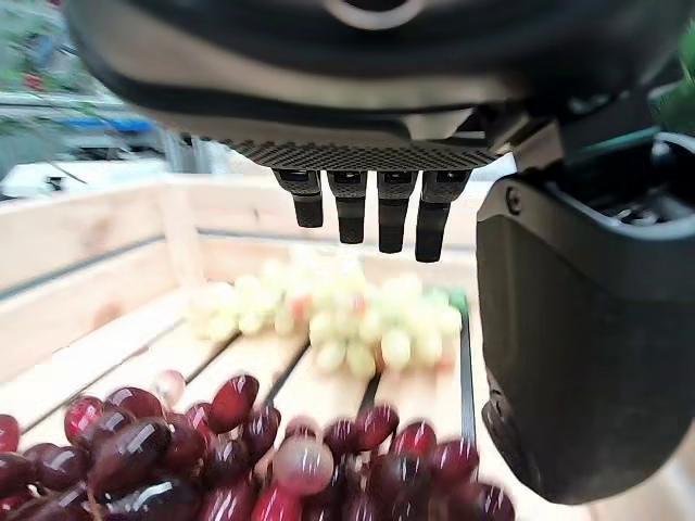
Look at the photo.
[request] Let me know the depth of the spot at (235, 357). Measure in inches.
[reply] Roughly 10.5 inches from the viewpoint.
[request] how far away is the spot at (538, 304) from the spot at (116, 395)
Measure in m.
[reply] I get 0.194 meters.
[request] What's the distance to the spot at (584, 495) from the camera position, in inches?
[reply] Close to 2.8 inches.
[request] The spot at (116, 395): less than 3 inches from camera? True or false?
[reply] False.
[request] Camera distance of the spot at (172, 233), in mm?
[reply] Somewhere near 379 millimeters.
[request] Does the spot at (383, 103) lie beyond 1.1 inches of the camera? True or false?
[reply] True.
